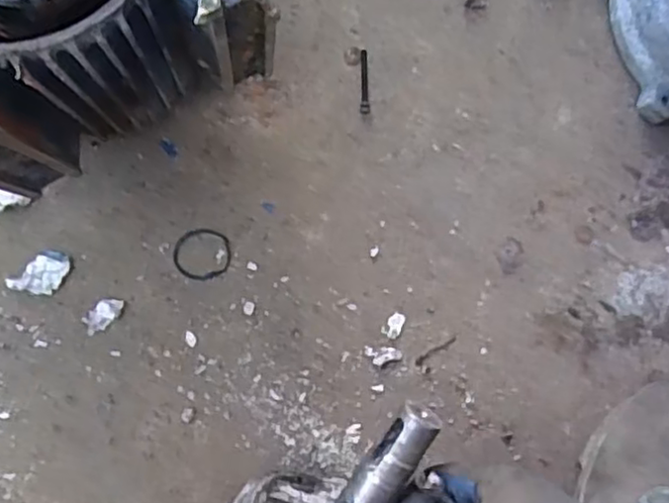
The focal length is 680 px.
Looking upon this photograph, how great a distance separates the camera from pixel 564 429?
565 millimetres

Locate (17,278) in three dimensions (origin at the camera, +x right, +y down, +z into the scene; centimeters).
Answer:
(-23.7, 2.0, 50.7)

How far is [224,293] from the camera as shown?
0.535m

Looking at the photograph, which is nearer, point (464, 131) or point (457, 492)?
point (457, 492)

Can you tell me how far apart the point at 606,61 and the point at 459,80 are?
0.421ft

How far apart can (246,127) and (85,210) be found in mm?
141

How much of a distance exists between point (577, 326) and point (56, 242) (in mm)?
424

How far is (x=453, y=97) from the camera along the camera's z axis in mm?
560

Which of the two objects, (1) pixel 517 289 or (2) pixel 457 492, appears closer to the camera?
(2) pixel 457 492

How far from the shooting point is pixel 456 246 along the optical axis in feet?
1.836

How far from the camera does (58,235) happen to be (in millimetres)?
519

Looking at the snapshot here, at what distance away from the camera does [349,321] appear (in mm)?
546

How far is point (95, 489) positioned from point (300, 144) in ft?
1.023

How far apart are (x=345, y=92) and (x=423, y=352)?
221 mm

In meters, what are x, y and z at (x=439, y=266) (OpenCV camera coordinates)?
(0.087, 0.013, 0.556)

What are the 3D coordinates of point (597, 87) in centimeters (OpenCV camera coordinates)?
(22.3, -13.9, 57.4)

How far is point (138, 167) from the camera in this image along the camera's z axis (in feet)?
1.733

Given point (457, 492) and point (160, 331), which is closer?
point (457, 492)

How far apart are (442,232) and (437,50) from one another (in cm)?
15.1

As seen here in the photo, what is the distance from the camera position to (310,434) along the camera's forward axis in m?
0.542

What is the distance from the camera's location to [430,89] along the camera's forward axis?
0.558 m
